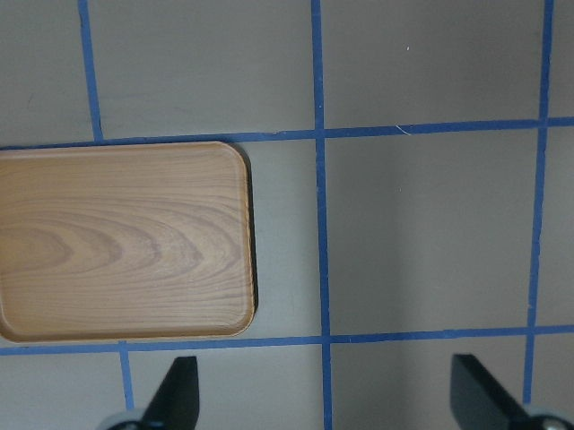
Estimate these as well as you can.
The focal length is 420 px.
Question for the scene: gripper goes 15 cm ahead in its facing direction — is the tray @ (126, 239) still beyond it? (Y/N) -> Y
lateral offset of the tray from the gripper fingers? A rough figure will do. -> 20 cm to the left
